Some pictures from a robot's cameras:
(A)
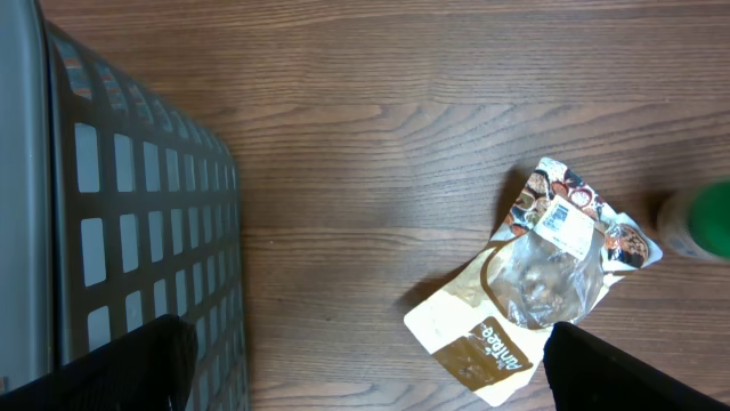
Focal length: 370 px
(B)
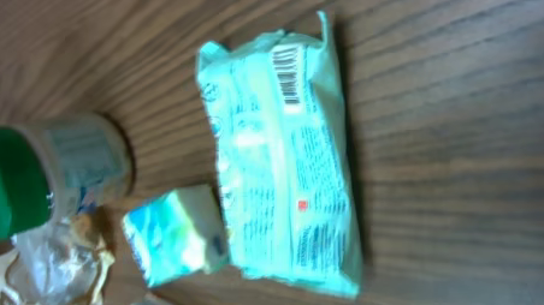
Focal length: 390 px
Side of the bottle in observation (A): right.
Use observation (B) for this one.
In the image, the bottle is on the left.
